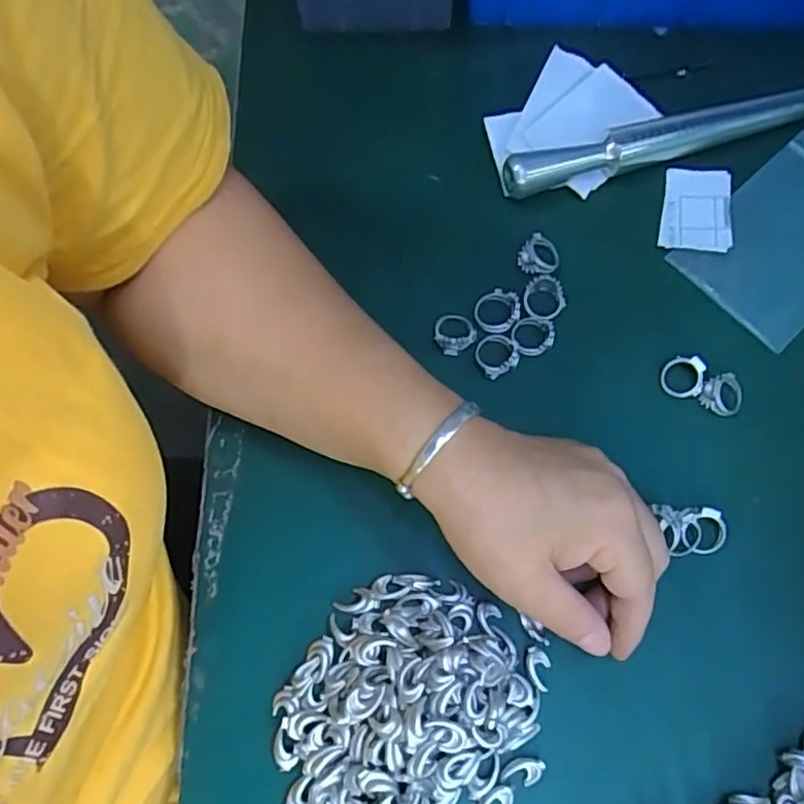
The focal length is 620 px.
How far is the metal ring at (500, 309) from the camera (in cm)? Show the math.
Opposite edges: (473, 311), (520, 311)
Actual size: about 2.5 cm
Size in pixels = 520 - 473 = 47 px
Depth = focal length * actual size / size in pixels = 620 * 2.5 / 47 = 33.0 cm
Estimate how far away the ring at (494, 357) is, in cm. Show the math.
Opposite edges: (484, 336), (507, 373)
Actual size: about 2.3 cm
Size in pixels = sqrt((507 - 484)^2 + (373 - 336)^2) = 44 px
Depth = focal length * actual size / size in pixels = 620 * 2.3 / 44 = 32.4 cm
